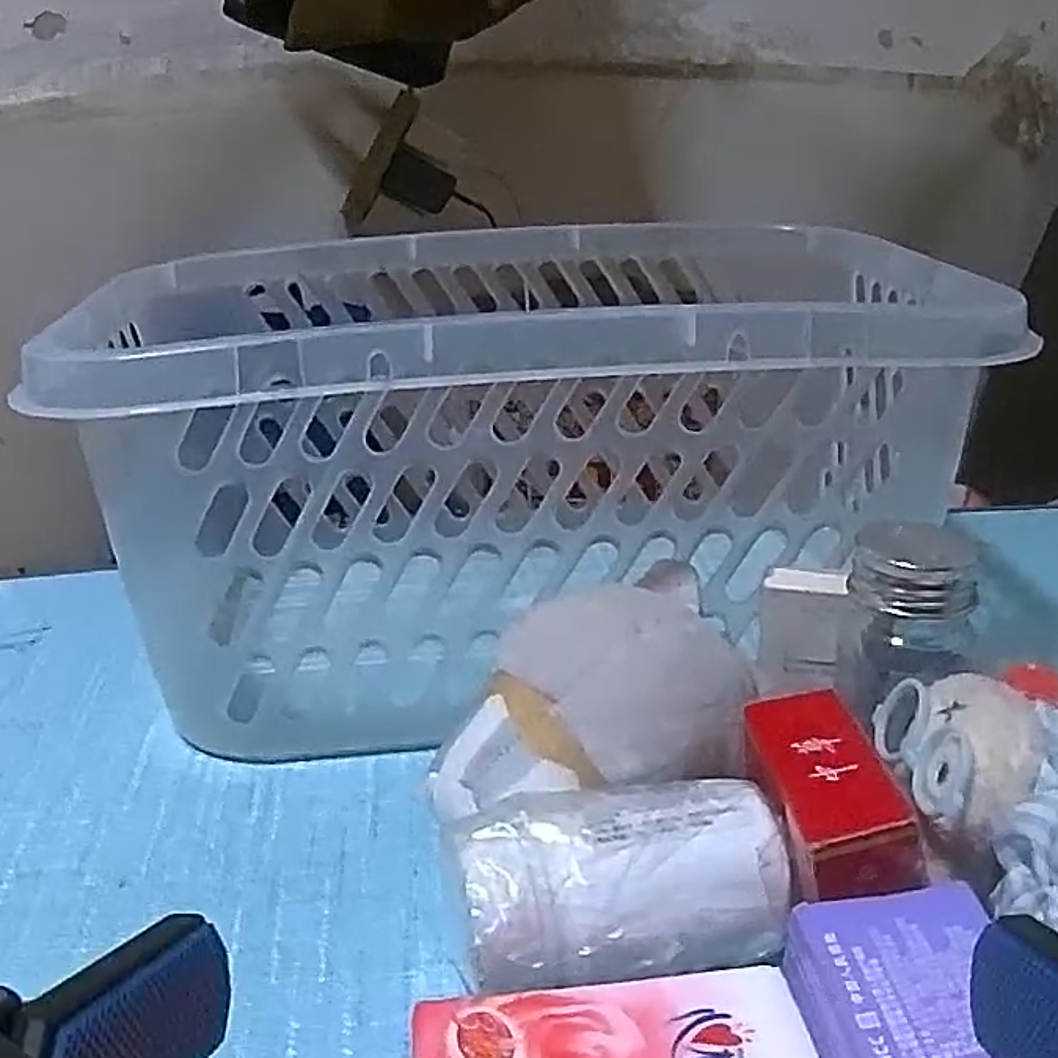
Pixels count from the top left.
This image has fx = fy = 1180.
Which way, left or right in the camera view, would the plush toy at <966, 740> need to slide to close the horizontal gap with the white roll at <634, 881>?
left

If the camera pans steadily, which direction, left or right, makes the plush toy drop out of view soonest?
left

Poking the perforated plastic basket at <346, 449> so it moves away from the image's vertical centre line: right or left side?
right

